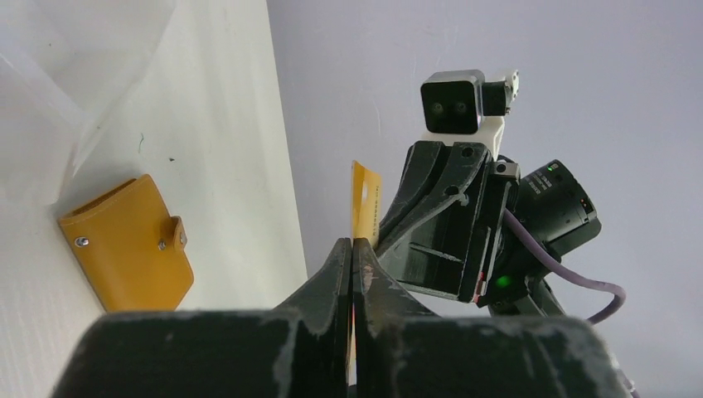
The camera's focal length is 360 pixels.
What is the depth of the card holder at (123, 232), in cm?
24.7
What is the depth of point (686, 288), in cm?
66.6
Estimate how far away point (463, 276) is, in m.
0.220
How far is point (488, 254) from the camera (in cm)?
22.8
